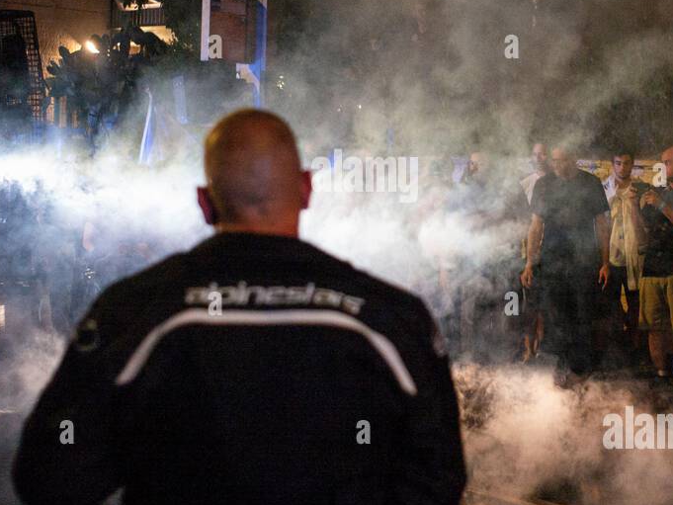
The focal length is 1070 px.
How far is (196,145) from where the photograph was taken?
9.08 m

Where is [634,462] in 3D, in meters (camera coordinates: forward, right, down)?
(5.46, 1.52, 1.07)

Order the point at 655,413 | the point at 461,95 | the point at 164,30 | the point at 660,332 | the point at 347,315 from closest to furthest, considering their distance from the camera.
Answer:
the point at 347,315 → the point at 655,413 → the point at 660,332 → the point at 461,95 → the point at 164,30

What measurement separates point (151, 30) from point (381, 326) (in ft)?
48.8

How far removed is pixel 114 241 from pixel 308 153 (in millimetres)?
2302

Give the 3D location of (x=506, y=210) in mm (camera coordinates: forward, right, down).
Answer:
(8454, 1344, -337)

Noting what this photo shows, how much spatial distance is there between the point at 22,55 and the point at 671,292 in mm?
4859

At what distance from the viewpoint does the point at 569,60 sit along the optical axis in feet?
32.0

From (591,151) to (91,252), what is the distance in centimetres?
449

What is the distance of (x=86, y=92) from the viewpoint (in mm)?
8006

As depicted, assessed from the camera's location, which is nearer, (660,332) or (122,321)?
(122,321)

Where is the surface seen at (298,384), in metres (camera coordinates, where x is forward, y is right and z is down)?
(1.84, -0.06, 0.23)

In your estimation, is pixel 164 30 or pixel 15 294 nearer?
pixel 15 294

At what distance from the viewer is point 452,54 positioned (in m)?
9.69

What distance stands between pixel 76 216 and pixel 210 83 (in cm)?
501

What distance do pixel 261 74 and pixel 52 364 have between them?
2.57m

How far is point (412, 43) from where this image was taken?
9.78m

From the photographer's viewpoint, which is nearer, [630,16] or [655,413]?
[655,413]

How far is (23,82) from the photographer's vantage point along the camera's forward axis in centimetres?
660

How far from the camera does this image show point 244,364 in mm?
1837

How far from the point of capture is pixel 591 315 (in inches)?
311

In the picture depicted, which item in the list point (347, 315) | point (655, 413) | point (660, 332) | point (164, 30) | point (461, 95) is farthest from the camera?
point (164, 30)

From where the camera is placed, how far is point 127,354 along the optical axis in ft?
6.10
